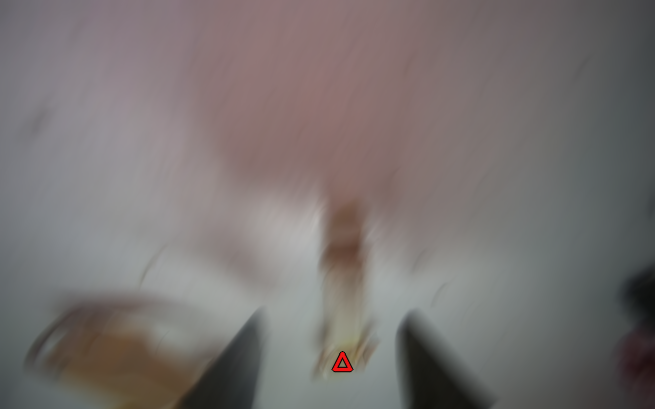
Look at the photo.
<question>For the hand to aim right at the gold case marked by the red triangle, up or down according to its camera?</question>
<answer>down</answer>
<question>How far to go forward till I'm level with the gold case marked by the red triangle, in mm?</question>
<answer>11 millimeters</answer>
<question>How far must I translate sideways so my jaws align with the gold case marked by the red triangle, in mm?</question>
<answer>right: 7 millimeters</answer>
